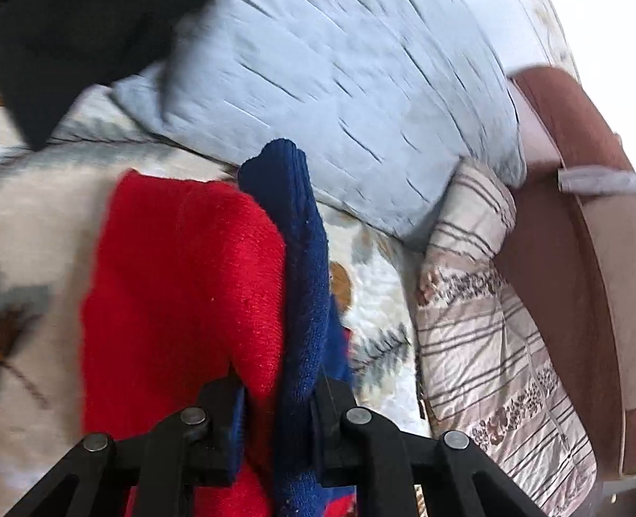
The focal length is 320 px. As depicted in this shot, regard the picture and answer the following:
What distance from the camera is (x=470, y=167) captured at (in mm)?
457

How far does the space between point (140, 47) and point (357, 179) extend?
284 mm

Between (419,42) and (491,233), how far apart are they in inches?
13.38

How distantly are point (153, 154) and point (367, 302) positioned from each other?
31.2 centimetres

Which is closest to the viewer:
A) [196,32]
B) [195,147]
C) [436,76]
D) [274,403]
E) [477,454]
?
[477,454]

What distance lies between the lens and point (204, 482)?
6.4 centimetres

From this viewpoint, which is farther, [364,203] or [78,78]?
[364,203]

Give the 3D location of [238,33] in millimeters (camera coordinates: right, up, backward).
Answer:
(-61, 197, -225)

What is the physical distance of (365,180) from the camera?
0.40 meters

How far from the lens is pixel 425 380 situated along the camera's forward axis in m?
0.44

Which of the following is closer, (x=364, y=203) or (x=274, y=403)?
(x=274, y=403)

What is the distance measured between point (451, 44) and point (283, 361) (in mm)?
417

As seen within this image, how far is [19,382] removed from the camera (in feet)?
0.45

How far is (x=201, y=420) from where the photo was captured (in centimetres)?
7.1

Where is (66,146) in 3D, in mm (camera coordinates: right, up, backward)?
(-222, 106, -213)

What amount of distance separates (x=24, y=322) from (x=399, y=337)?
0.43m

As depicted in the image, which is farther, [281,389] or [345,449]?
[281,389]

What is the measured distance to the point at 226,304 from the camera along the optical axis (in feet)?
0.34

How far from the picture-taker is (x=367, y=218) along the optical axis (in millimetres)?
463

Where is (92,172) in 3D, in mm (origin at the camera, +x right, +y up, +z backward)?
(-195, 78, -226)

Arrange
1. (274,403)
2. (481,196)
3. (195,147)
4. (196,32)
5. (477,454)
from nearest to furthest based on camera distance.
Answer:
(477,454), (274,403), (196,32), (195,147), (481,196)

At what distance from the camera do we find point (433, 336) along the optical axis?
0.45 meters

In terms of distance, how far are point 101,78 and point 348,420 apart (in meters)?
0.29
